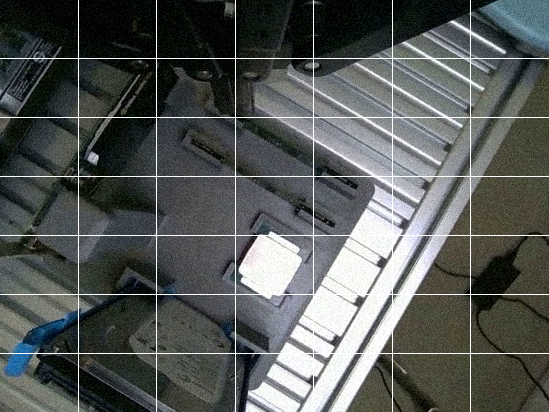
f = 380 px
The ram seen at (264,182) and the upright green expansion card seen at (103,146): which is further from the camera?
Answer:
Farther: the ram
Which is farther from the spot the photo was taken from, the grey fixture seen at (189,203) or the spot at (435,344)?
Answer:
That would be the spot at (435,344).
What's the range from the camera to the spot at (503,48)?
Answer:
The spot at (503,48) sits about 13.6 inches away.
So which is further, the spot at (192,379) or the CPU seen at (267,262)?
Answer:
Probably the CPU seen at (267,262).
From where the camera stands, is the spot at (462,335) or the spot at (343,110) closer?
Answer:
The spot at (343,110), it seems.
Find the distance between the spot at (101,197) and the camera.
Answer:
Estimated at 12.5 inches.
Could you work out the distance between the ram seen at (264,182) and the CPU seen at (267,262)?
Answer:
Roughly 2.7 inches in a straight line.
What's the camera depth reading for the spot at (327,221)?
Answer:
12.0 inches or so.
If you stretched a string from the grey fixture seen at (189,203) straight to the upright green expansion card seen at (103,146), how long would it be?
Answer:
About 3.6 inches.
